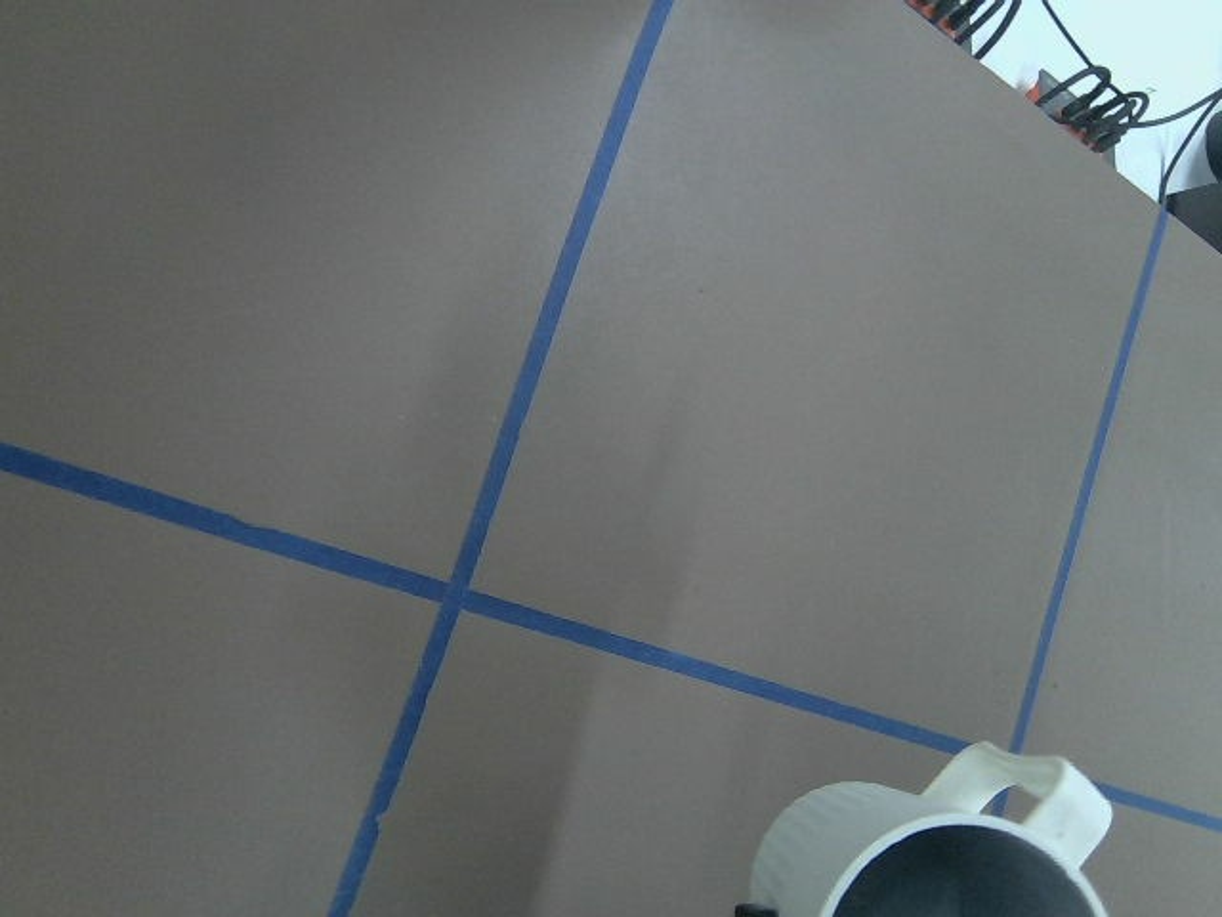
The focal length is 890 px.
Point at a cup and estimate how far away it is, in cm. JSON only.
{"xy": [854, 849], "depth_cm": 24.9}
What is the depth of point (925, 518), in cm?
53.4
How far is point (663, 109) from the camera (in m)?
0.449
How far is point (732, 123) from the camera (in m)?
0.467
